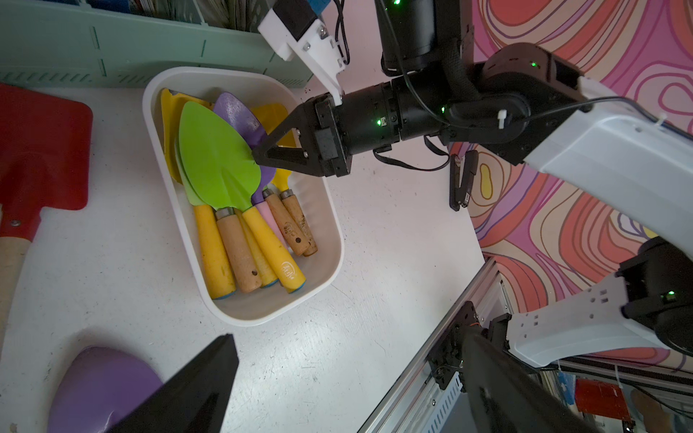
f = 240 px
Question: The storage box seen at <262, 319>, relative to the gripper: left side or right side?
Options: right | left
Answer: left

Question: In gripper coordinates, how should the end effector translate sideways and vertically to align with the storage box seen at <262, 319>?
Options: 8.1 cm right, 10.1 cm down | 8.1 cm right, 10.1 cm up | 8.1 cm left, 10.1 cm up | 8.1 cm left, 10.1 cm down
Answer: 8.1 cm left, 10.1 cm down

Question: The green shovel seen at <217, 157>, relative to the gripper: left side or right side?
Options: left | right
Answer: left

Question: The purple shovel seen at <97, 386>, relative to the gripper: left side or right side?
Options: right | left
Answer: left

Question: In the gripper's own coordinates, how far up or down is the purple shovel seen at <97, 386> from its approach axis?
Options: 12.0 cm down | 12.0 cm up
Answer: 12.0 cm down

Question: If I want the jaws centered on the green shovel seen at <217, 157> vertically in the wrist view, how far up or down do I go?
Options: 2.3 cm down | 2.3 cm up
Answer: 2.3 cm up

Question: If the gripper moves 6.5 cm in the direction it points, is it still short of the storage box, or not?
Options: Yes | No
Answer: Yes

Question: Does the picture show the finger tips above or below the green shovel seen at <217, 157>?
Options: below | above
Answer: below

